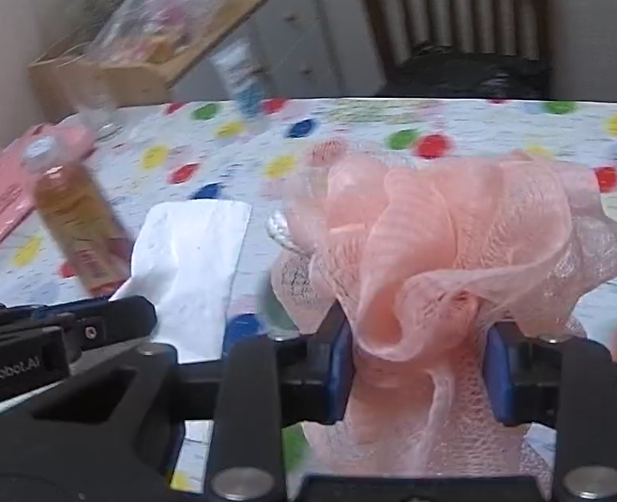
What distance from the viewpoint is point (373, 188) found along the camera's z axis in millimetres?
132

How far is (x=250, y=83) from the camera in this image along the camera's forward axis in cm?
72.5

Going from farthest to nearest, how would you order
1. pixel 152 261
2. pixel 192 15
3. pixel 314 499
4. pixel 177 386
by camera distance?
1. pixel 192 15
2. pixel 152 261
3. pixel 177 386
4. pixel 314 499

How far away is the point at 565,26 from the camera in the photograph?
3.788 ft

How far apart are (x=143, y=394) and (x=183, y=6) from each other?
103.7cm

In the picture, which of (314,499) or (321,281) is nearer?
(314,499)

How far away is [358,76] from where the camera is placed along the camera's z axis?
4.799 ft

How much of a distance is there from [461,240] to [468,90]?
1102 millimetres

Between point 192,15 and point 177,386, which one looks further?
point 192,15

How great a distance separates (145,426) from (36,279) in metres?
0.67

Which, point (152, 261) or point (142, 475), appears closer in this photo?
point (142, 475)

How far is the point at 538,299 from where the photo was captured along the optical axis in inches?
4.76

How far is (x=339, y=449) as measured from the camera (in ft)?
0.41

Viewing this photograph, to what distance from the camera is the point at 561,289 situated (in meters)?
0.12

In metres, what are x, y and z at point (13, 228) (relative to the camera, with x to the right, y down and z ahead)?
(-0.423, -0.018, 0.776)

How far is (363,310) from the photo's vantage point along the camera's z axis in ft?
0.40

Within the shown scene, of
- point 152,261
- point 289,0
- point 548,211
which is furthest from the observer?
point 289,0

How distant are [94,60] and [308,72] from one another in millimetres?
553

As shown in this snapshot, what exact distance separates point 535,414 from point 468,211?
50mm

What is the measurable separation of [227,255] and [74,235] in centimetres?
29.9

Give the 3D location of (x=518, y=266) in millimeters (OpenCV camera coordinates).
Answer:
(43, 4, 117)

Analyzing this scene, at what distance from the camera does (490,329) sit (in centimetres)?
11.5

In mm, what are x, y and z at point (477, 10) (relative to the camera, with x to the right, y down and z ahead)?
(362, -526, 1195)
